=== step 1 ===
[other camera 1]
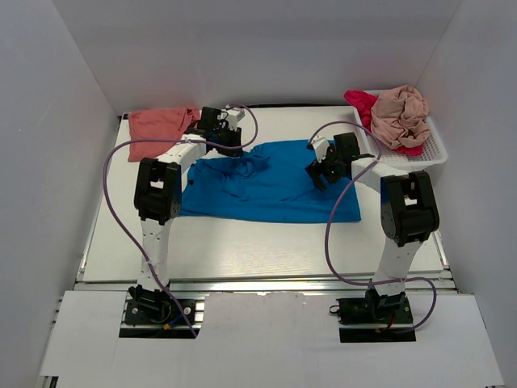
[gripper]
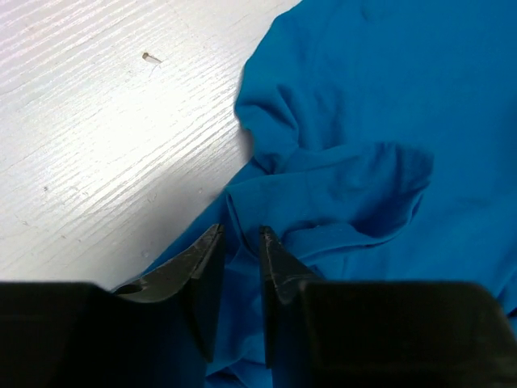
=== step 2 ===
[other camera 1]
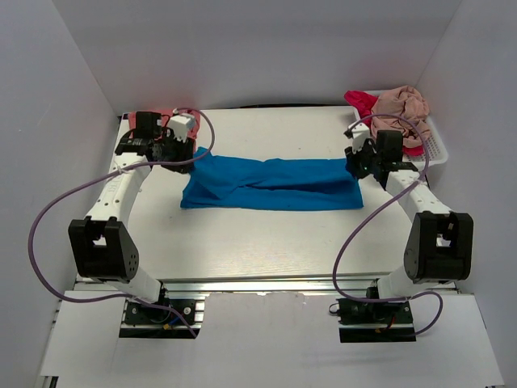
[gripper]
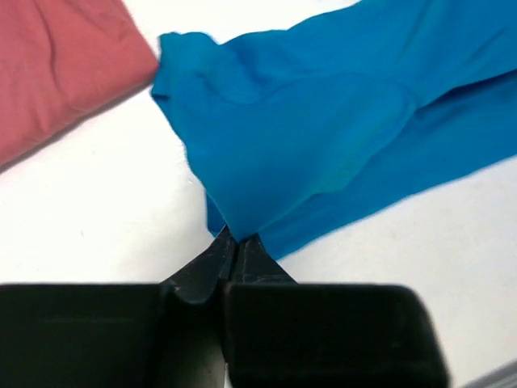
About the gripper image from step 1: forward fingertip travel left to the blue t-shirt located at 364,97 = 10 cm
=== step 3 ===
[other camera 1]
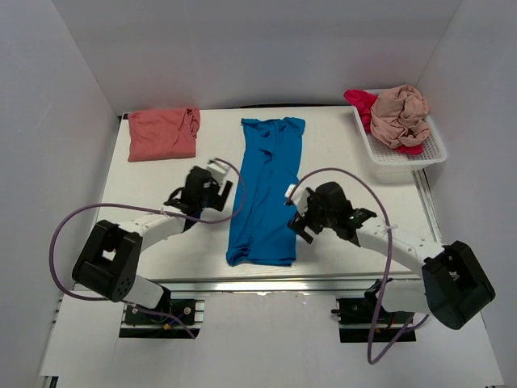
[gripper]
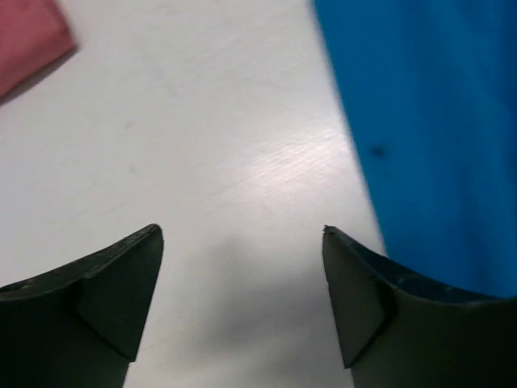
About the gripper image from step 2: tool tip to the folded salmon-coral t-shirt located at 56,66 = 23 cm
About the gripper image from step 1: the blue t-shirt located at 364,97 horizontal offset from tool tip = right by 8 cm
